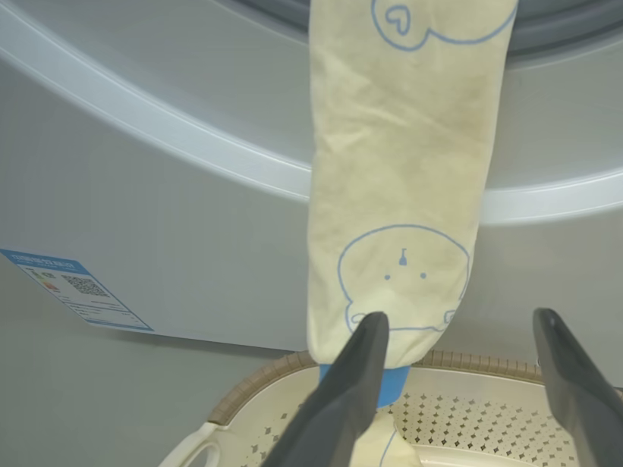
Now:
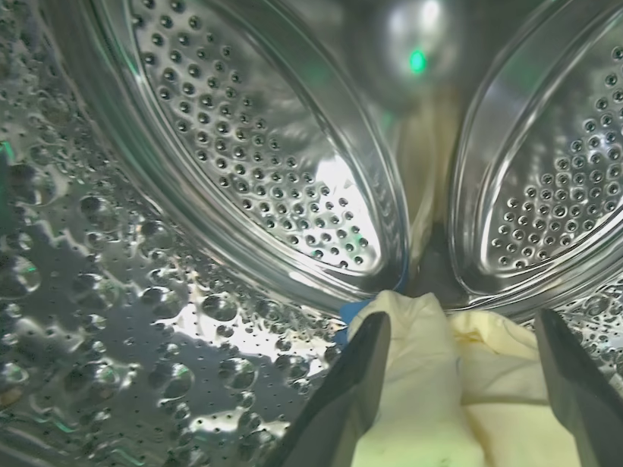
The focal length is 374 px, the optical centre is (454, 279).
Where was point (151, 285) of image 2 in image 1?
out of view
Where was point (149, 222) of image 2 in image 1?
out of view
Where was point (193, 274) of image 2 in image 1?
out of view
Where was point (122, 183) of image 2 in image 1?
out of view
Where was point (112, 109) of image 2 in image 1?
out of view
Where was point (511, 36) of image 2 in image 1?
out of view
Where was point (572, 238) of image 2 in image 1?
out of view
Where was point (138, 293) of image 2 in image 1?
out of view
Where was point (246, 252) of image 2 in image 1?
out of view
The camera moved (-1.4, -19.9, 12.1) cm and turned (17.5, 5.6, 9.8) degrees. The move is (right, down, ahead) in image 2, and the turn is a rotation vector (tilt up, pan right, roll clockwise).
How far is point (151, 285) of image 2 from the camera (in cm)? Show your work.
Same point in image 1: out of view, so can't triangulate
Depth by eye ≈ 27.1 cm
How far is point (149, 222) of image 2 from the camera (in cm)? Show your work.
Same point in image 1: out of view, so can't triangulate
Depth by eye ≈ 29.3 cm
